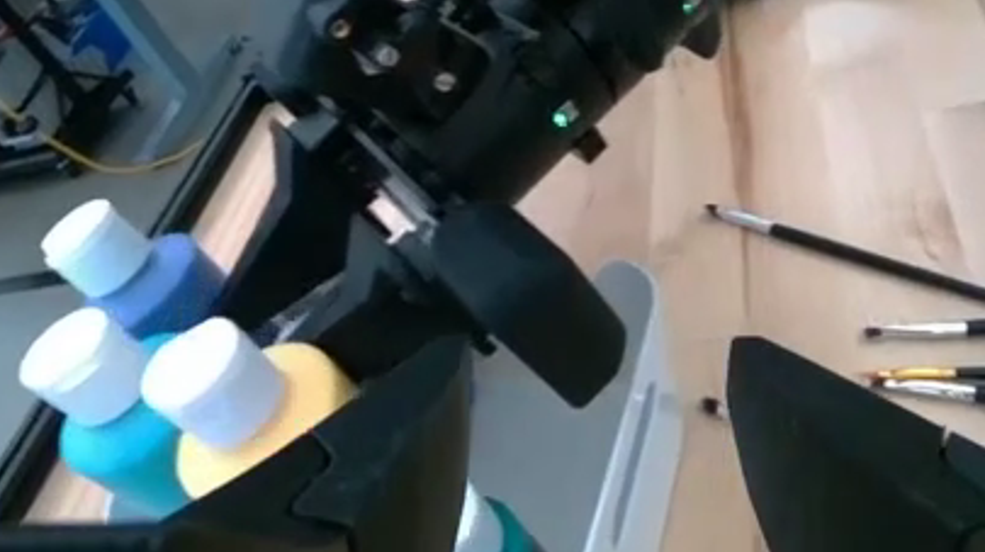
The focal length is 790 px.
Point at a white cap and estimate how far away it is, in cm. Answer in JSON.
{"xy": [81, 365], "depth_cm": 21.4}
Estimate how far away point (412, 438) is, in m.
0.07
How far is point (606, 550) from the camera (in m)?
0.23
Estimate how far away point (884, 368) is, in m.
0.31
